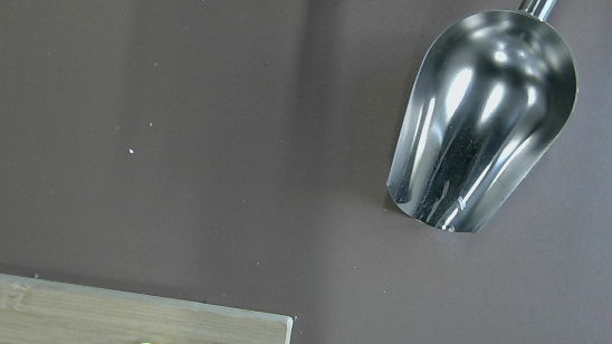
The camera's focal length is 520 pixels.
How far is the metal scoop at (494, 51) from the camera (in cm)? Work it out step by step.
Physical size ≈ 8.7 cm
Opposite edges: (448, 28), (576, 92)
Apparent size = √((576 - 448)² + (92 - 28)²) = 143 px
Depth = focal length × physical size / apparent size = 520 × 8.7 / 143 = 31.6 cm
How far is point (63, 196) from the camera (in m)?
0.366
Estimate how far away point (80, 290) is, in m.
0.350
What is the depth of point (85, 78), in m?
0.367
